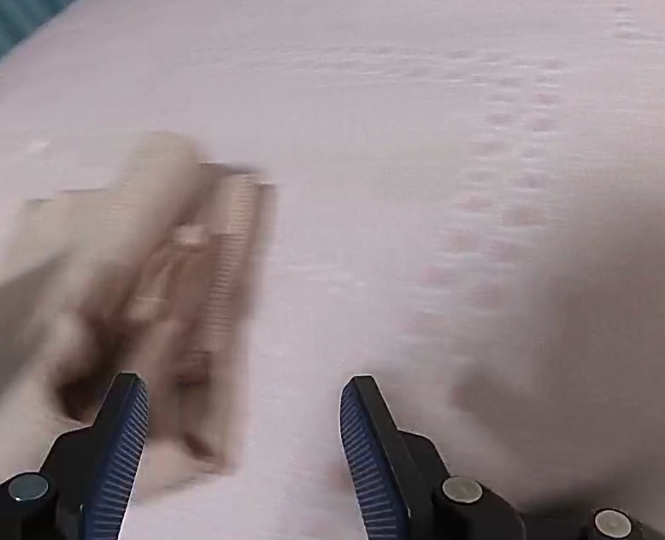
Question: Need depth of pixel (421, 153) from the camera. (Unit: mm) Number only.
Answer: 308

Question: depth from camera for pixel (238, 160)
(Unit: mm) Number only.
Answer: 384

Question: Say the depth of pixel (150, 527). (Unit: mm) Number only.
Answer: 222

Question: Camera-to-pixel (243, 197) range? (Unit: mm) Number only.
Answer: 336

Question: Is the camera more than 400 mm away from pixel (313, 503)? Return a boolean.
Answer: false

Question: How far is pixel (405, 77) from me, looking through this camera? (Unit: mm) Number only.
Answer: 364

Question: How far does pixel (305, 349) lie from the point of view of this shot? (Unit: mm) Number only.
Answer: 256

